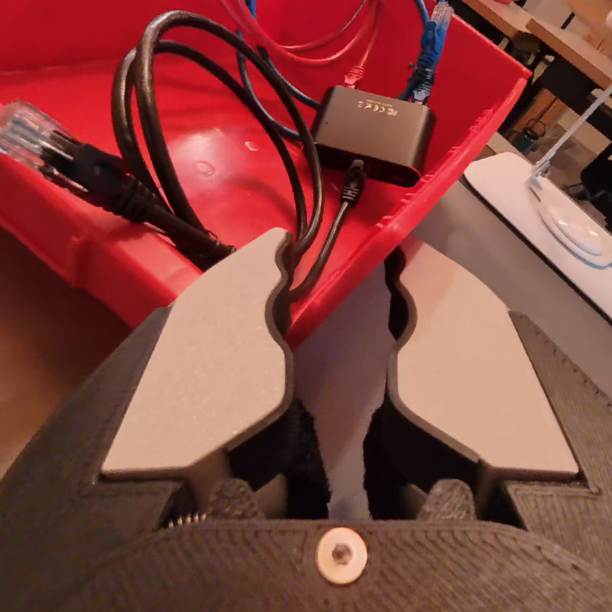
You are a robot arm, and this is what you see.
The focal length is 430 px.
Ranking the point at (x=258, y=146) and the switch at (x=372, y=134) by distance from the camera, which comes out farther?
point at (x=258, y=146)
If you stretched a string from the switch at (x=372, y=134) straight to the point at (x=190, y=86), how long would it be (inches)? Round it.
5
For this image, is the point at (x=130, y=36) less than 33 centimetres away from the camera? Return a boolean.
true
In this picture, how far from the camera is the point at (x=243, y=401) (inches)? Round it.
3
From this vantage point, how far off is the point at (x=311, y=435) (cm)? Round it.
17
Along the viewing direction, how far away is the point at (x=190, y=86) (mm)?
258
